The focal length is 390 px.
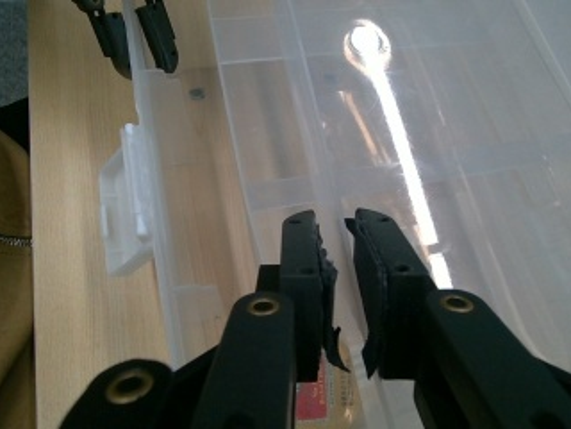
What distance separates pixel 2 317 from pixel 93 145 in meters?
0.13

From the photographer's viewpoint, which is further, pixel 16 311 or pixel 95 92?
pixel 95 92

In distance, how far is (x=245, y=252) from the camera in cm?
28.4

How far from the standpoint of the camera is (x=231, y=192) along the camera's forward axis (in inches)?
11.88

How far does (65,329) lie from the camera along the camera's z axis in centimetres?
25.2

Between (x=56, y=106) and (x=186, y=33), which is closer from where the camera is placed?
(x=56, y=106)

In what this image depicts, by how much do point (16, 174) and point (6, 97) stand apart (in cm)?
88.0

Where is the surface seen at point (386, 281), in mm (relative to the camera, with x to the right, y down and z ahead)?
(20, 14, 78)

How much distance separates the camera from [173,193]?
0.30m

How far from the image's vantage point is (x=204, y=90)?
337 millimetres

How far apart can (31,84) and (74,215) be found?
0.12m

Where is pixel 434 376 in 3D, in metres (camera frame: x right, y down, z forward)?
(0.027, 0.029, 0.069)

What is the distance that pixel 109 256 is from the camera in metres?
0.22

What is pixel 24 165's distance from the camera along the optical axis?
1.022ft

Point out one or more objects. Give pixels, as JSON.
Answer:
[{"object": "white latch", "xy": [125, 210]}, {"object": "divided clear tray", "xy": [477, 179]}]

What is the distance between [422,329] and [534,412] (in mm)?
26

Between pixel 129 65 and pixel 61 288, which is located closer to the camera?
pixel 129 65

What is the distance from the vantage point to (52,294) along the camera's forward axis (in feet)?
0.85
